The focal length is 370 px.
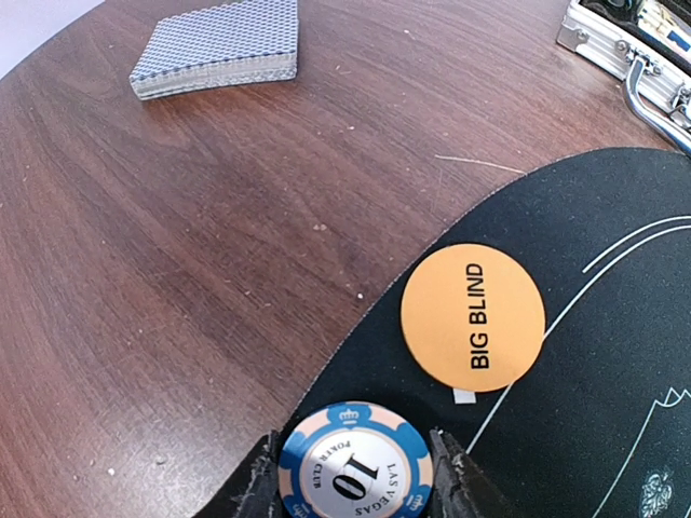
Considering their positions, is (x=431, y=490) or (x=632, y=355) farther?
(x=632, y=355)

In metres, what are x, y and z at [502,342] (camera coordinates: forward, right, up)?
(0.106, 0.047, -0.027)

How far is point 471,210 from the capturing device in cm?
13.0

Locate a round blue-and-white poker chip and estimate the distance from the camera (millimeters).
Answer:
(356, 466), 81 millimeters

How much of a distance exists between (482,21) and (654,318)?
0.667 feet

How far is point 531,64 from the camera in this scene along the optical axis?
178 millimetres

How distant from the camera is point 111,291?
0.382 ft

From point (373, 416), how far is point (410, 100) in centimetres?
13.5

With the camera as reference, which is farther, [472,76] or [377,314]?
[472,76]

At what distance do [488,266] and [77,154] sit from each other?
0.195 meters

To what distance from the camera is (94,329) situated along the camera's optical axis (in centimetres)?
11.0

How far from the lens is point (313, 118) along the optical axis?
15.1 centimetres

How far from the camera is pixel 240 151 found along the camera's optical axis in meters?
0.143

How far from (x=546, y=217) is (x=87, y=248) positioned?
18.6 centimetres

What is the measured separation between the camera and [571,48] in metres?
0.187

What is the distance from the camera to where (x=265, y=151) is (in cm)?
14.3

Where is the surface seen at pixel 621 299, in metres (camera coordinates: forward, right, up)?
(0.115, 0.105, -0.017)

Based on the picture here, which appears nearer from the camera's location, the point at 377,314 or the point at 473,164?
the point at 377,314
